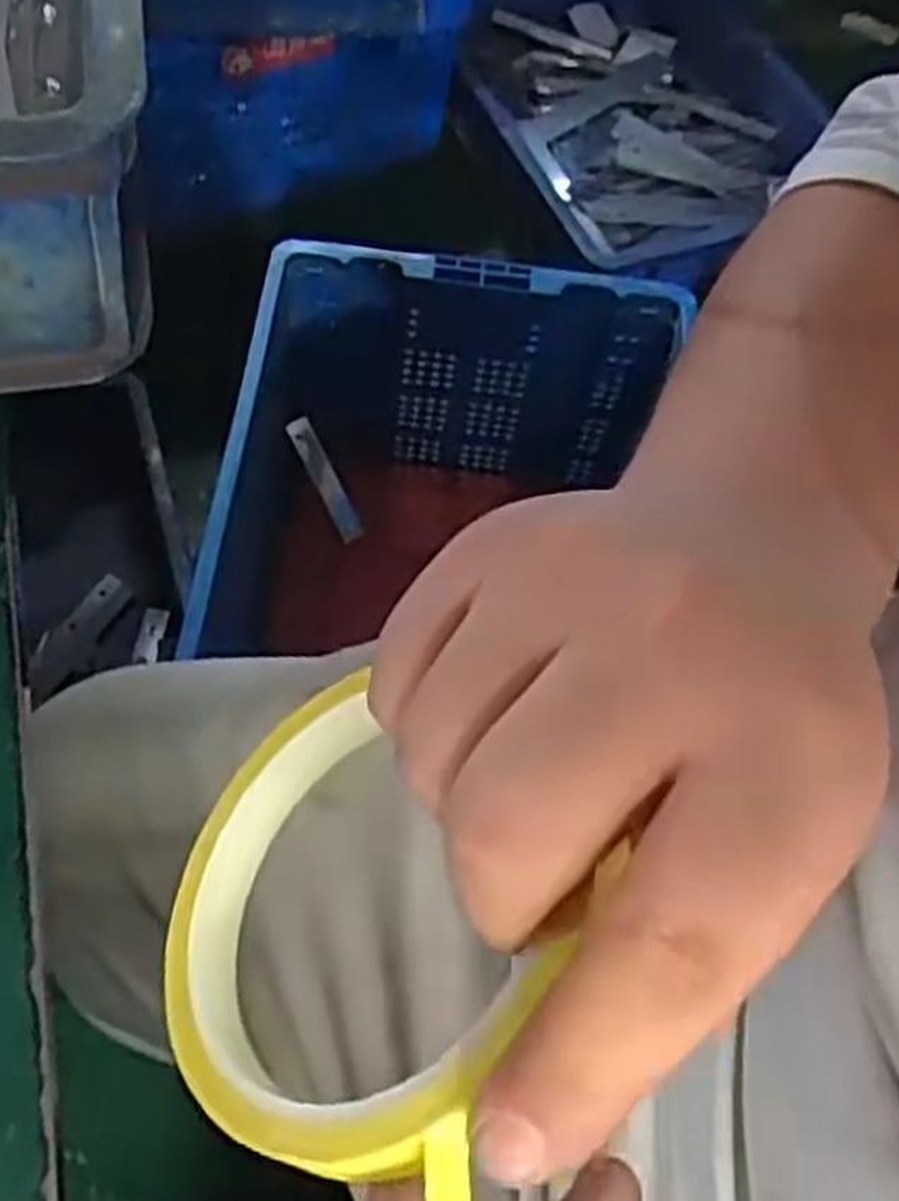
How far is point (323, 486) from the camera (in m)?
1.21
